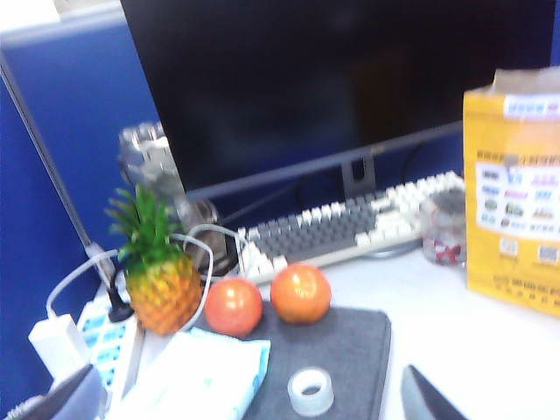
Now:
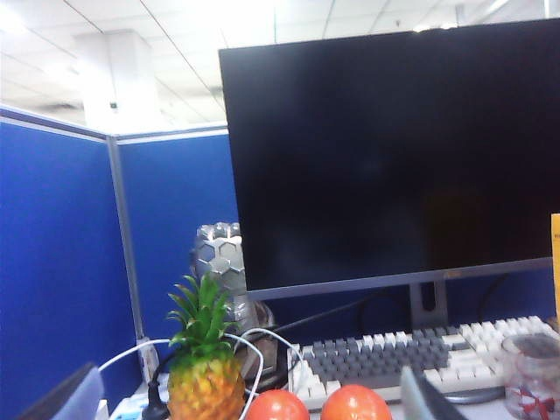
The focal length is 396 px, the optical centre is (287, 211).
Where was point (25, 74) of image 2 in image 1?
out of view
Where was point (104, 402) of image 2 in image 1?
[68, 316]
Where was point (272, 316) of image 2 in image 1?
[215, 208]
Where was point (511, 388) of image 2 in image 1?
[427, 239]
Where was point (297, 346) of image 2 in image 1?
[243, 230]
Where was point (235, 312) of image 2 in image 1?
[178, 212]
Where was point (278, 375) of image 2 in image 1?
[229, 258]
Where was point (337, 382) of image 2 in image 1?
[282, 257]
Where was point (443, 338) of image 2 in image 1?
[371, 203]
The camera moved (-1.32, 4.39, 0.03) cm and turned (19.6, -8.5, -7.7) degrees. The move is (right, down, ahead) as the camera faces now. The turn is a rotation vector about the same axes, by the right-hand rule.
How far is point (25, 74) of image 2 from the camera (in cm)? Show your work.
Same point in image 1: out of view, so can't triangulate
Depth ≈ 433.8 cm
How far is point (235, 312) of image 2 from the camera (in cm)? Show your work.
Same point in image 1: (178, 212)
Lens distortion: small
Corrected for the turn = (178, 212) rotated by (-19.6, 8.5, 7.7) degrees = (227, 339)
Disparity in y = 339 − 312 = 27 px
Pixels from centre = 339 − 211 = 128 px
Depth = (focal length × move down − pixels from centre × move ahead) ÷ disparity = (396 × 4.39 − 128 × 0.03) ÷ 27 = (1738.44 − 3.84) ÷ 27 = 1734.6 ÷ 27 = 64.2 cm
